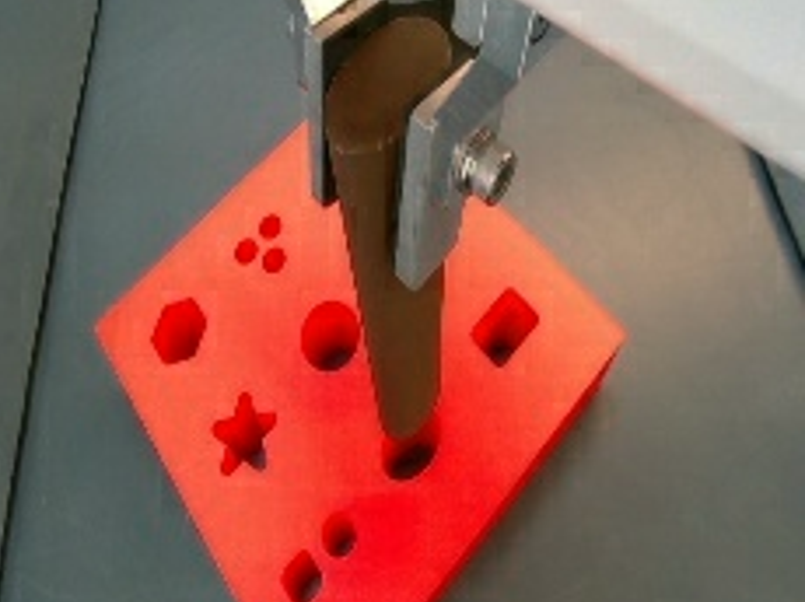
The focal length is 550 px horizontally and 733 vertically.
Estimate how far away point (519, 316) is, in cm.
32.9
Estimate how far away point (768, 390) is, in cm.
32.9
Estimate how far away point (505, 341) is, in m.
0.350
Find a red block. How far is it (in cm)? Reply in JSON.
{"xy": [239, 355], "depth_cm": 32.8}
